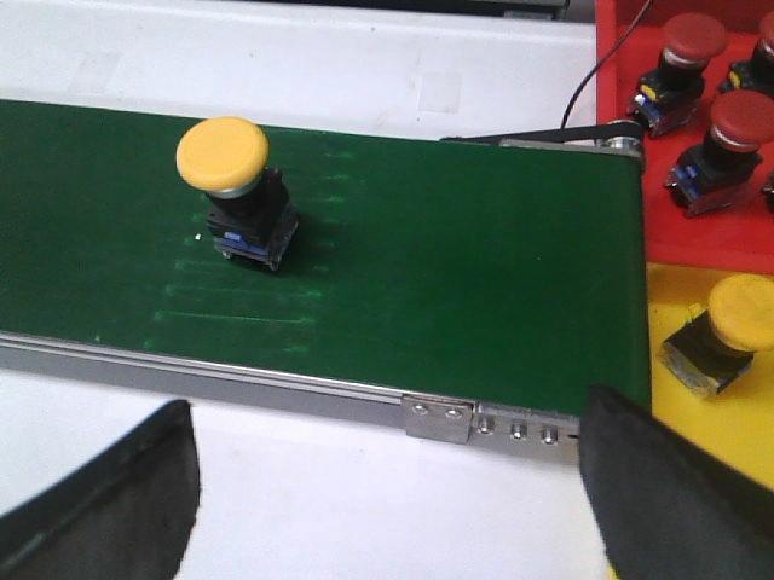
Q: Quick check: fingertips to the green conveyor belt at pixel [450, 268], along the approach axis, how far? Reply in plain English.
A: Looks like 18.2 cm.
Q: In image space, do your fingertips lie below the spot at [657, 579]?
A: No.
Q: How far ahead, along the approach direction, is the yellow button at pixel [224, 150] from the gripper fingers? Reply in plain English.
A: Looks like 15.1 cm.
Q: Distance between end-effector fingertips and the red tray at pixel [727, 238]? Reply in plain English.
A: About 33.2 cm straight-line.
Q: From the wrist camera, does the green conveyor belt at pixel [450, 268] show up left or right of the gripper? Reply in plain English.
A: Right, I think.
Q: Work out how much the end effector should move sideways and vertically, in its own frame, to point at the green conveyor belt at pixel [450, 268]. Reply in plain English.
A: The gripper should go 3.2 cm to the right and 3.0 cm down.
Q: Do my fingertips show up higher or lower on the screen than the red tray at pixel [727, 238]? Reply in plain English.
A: In the picture, the fingertips appear lower than the red tray at pixel [727, 238].
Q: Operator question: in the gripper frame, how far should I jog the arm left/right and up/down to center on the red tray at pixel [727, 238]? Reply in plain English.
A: The sideways and vertical offset from the gripper's axis to the red tray at pixel [727, 238] is 21.2 cm to the right and 3.7 cm down.
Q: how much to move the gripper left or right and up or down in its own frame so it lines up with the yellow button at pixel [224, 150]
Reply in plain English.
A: In the gripper frame, pointing the fingers straight at the yellow button at pixel [224, 150] calls for a shift of 6.7 cm to the left and 3.4 cm up.
